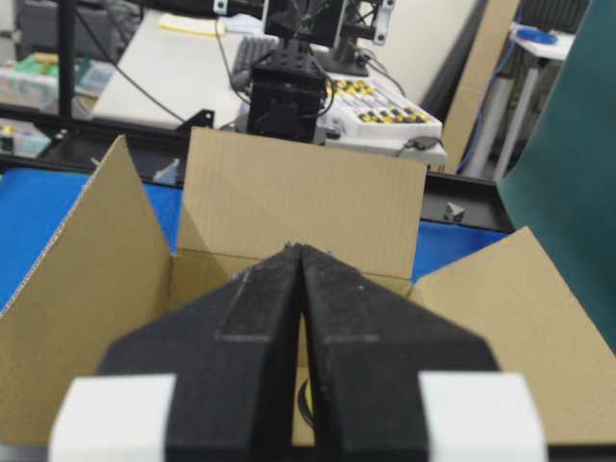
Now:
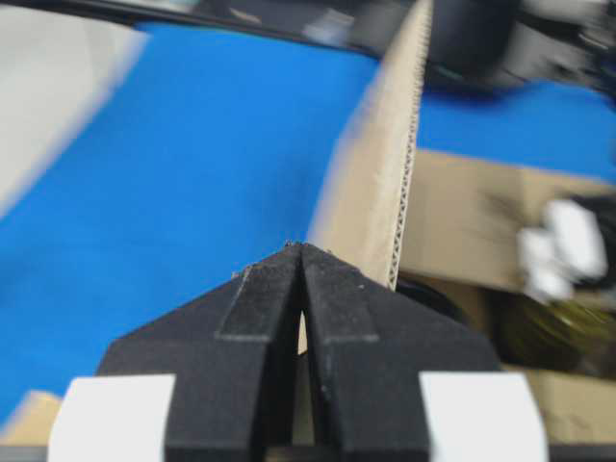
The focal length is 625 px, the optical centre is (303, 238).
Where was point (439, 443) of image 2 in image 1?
on the gripper
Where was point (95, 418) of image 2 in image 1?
on the gripper
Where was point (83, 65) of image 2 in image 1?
out of view
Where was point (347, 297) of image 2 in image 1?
on the gripper
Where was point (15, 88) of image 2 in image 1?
out of view
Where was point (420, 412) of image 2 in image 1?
on the gripper
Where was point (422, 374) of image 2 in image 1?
on the gripper
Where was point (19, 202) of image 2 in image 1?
out of view
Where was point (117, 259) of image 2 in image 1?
out of view
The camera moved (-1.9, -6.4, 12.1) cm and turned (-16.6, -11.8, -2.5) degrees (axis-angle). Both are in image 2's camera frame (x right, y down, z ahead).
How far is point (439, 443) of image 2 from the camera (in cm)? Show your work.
In image 1: it moves with the camera, so can't triangulate
Depth by eye ~ 7.7 cm
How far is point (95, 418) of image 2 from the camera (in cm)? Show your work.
In image 1: it moves with the camera, so can't triangulate
Depth by eye ~ 7.8 cm
